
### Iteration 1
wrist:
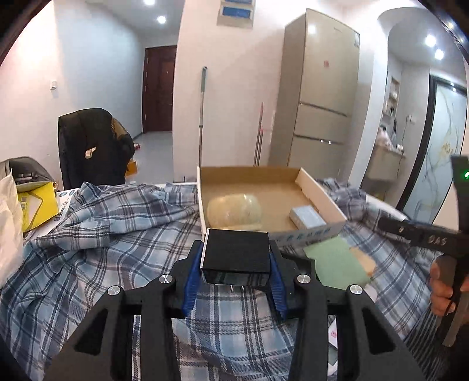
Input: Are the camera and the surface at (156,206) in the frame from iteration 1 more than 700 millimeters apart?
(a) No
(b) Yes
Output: (a) No
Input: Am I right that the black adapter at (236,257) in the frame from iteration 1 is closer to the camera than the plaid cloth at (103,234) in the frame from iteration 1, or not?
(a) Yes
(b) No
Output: (a) Yes

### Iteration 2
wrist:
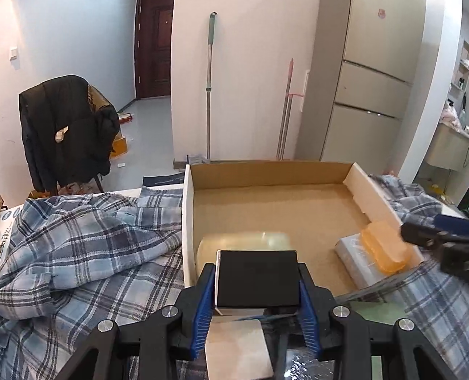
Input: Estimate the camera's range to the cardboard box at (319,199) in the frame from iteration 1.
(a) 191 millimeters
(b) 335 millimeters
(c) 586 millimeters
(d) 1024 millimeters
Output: (b) 335 millimeters
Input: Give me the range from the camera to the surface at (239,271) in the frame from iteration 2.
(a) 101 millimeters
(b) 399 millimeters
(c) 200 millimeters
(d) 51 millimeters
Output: (a) 101 millimeters
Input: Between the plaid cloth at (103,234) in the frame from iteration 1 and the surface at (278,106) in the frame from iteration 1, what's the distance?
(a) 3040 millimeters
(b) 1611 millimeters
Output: (b) 1611 millimeters
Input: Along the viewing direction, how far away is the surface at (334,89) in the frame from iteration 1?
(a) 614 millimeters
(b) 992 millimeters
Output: (b) 992 millimeters
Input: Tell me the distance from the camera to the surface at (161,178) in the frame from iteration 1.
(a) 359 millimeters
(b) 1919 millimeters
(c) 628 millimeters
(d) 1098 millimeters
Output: (b) 1919 millimeters
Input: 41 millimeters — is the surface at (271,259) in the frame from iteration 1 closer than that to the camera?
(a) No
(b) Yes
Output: (a) No
